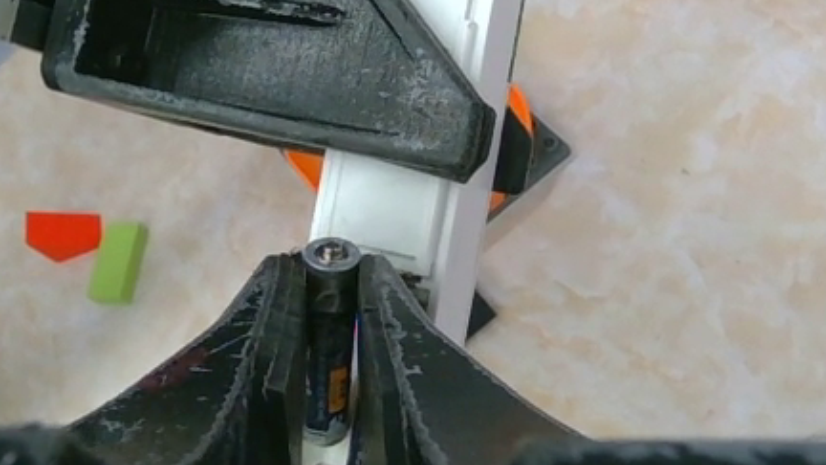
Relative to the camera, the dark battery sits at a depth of fourteen centimetres.
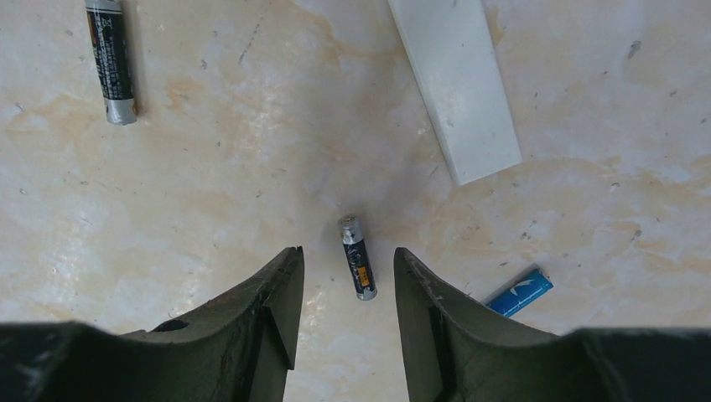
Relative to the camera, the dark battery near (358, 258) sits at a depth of sixteen centimetres.
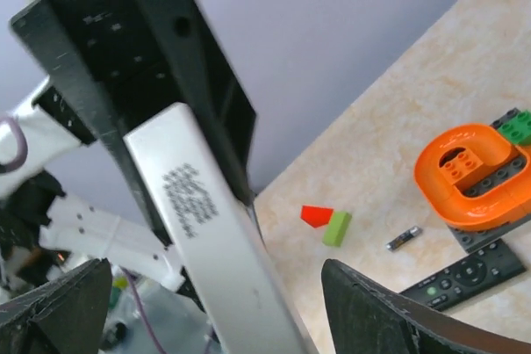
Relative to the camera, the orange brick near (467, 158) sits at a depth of forty-one centimetres.
